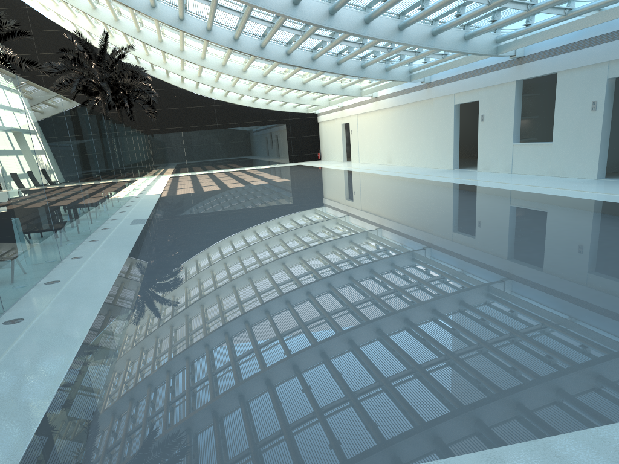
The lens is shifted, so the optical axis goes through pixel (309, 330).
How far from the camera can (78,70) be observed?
23.6 metres

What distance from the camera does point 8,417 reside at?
336 centimetres

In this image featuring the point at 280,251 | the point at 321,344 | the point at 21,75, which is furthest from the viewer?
the point at 21,75

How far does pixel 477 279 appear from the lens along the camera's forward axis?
5549mm

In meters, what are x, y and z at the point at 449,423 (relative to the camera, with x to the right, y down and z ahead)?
(0.77, 0.51, 2.89)

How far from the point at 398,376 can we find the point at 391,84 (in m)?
21.7

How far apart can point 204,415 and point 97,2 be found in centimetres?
2549

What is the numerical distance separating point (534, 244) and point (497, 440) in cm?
492

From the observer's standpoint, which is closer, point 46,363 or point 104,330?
point 46,363

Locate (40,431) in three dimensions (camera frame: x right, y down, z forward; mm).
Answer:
(-1620, 610, 3178)

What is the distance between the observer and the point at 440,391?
3251 mm

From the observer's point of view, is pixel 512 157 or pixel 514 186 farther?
pixel 512 157

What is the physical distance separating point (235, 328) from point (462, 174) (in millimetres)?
14998

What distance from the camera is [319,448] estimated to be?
2755mm

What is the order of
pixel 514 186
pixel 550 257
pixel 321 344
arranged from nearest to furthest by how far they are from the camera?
pixel 321 344 < pixel 550 257 < pixel 514 186

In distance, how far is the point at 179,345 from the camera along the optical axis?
14.4ft

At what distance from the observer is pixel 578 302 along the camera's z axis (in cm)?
459

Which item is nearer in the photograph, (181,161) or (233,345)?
(233,345)

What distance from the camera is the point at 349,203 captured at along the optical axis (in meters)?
12.7

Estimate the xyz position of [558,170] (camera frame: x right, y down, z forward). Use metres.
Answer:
(6.72, -4.30, 14.23)

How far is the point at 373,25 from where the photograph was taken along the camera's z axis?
1377cm

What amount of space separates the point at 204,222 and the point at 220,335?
758cm

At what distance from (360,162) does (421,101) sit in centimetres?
880
